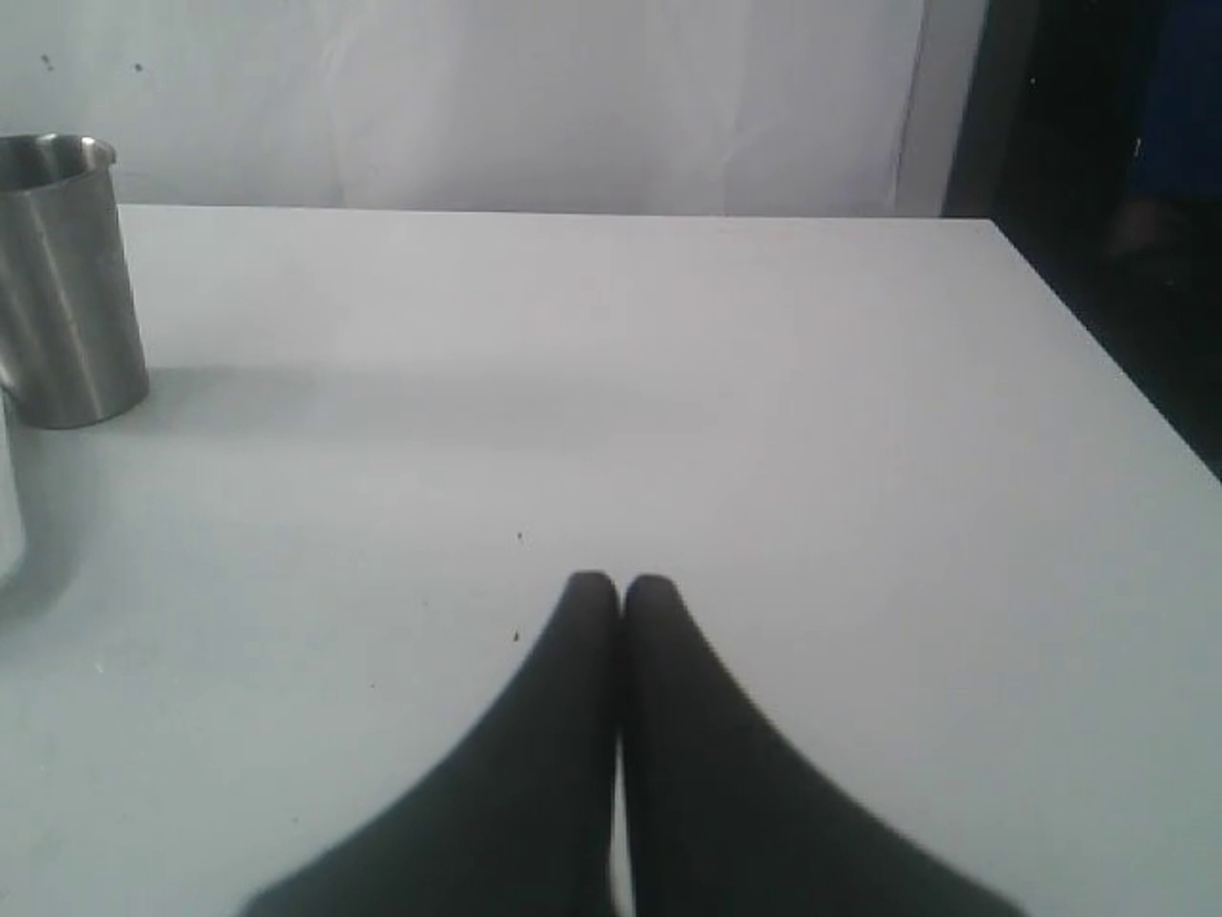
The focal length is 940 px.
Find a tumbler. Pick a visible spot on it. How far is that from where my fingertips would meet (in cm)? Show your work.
Where the fingertips would meet: pixel (620, 681), depth ~ 12.0 cm
Tumbler: pixel (62, 277), depth ~ 42.8 cm
Ahead = object depth - fingertip depth = 42.8 - 12.0 = 30.8 cm
Right of the fingertips ~ -24.7 cm
Down from the fingertips ~ -9.6 cm
Distance = sqrt(ahead**2 + right**2 + down**2) = sqrt(30.8**2 + (-24.7)**2 + (-9.6)**2) = 40.6 cm
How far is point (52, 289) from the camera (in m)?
0.43
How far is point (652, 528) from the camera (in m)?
0.41
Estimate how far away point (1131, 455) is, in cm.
46.1
